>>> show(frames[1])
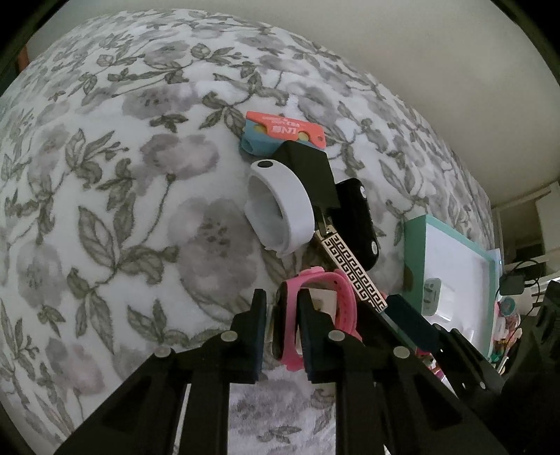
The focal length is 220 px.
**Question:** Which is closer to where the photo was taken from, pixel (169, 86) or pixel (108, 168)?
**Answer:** Pixel (108, 168).

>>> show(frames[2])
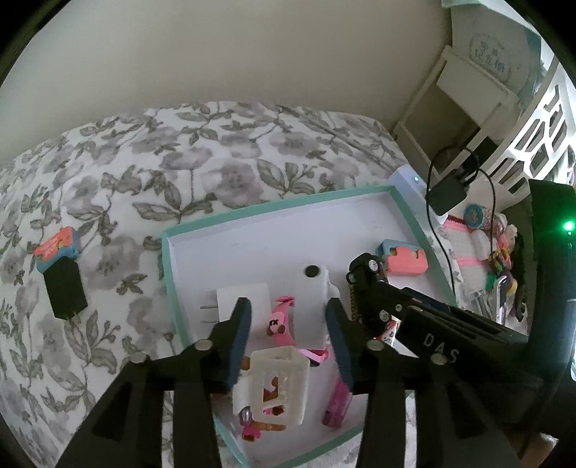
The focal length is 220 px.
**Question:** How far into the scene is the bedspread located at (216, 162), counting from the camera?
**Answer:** 10.1 inches.

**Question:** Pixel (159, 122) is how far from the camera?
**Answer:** 10.7 inches.

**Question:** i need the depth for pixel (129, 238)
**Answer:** 7.5 inches.

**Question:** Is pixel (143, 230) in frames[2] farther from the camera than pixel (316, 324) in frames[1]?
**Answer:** Yes.

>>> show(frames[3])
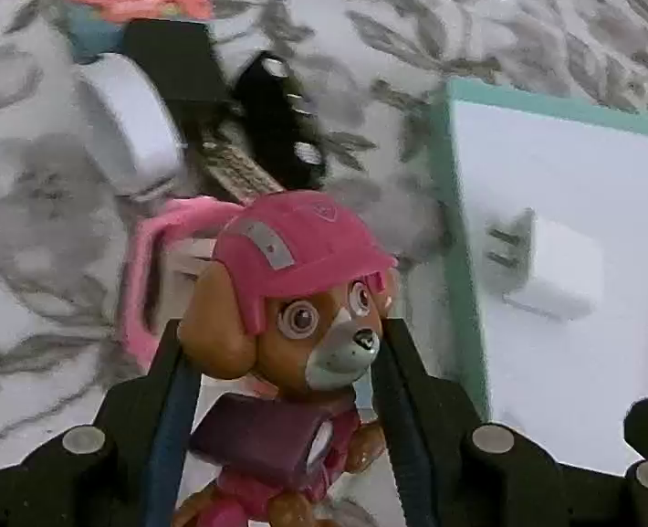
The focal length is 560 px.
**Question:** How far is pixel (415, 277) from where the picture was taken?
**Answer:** 9.9 inches.

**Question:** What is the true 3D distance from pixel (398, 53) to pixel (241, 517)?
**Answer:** 10.4 inches.

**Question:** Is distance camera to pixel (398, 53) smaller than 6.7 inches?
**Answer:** No.

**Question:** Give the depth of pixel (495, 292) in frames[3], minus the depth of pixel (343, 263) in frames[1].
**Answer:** 4.5 inches.

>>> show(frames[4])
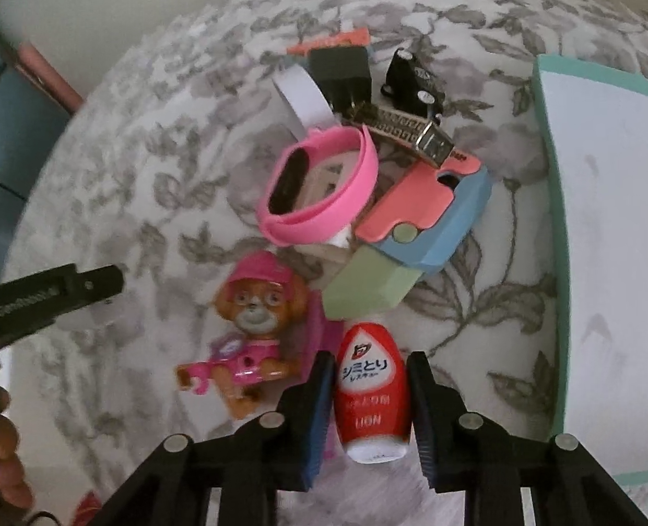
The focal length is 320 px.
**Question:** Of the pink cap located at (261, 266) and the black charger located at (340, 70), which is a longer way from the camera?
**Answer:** The black charger.

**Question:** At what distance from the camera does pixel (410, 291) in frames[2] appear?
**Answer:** 6.6 inches.

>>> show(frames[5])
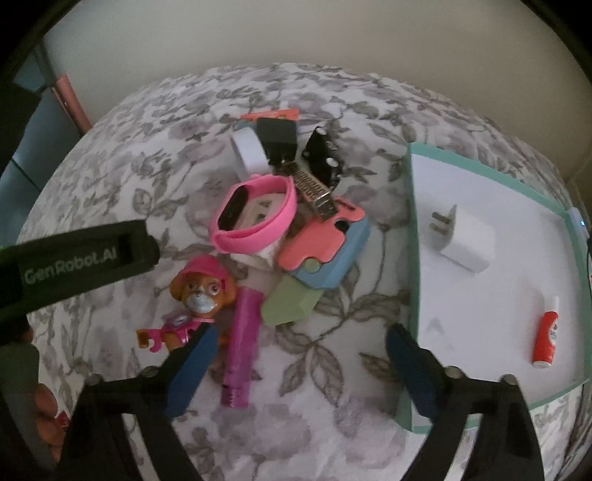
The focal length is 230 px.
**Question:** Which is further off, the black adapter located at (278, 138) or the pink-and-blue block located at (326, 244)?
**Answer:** The black adapter.

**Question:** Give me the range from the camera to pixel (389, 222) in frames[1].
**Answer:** 7.9 inches.

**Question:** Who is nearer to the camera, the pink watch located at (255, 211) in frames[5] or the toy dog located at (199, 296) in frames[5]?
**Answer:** The toy dog.

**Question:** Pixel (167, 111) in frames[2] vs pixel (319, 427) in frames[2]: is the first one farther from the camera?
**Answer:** Yes.

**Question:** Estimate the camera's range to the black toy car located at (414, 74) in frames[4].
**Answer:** 6.1 inches.

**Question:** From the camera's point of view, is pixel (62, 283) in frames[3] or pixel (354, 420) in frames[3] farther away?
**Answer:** Pixel (62, 283) in frames[3].

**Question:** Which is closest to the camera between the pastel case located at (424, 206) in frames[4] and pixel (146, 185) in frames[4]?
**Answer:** The pastel case located at (424, 206) in frames[4].

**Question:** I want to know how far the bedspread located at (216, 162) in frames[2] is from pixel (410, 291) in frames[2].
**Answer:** 10.2 inches.

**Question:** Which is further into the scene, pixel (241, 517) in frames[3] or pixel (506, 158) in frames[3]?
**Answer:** Pixel (506, 158) in frames[3].

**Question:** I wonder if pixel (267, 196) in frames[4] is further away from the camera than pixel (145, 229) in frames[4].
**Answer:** No.

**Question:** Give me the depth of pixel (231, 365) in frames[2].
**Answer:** 2.7 inches.

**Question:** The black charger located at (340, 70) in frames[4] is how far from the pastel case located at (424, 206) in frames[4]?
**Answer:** 4.3 inches.

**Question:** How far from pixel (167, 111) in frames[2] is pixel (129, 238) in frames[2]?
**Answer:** 9.8 inches.

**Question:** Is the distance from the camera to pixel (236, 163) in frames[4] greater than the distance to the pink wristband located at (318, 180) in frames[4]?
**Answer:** Yes.

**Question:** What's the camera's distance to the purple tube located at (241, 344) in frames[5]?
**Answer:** 5.1 inches.

